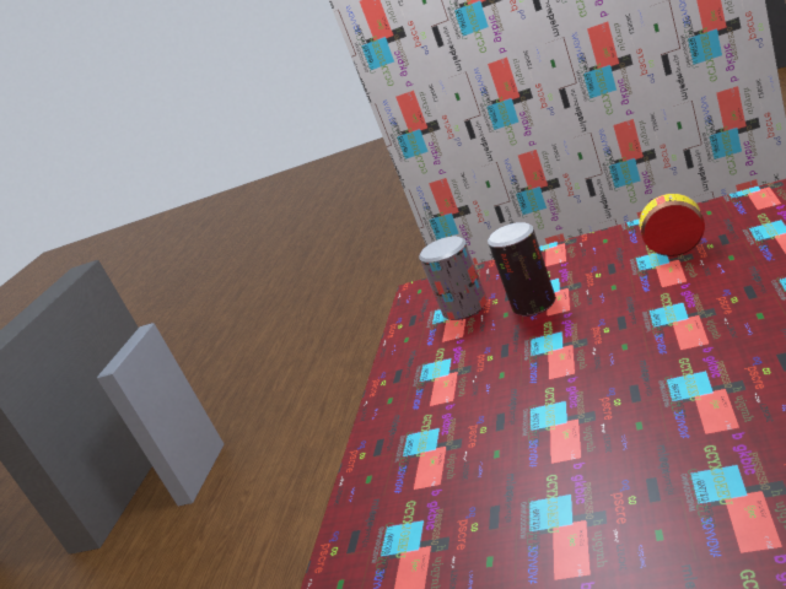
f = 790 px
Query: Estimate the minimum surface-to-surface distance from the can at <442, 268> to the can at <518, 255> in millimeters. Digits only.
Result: 50
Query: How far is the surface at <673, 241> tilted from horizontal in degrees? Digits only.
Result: 90
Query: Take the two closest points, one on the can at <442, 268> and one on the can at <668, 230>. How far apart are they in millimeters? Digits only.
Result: 243
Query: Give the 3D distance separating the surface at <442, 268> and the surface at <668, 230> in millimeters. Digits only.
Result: 321
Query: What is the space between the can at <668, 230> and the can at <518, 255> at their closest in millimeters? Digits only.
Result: 141
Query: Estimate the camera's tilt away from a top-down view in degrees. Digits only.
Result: 67
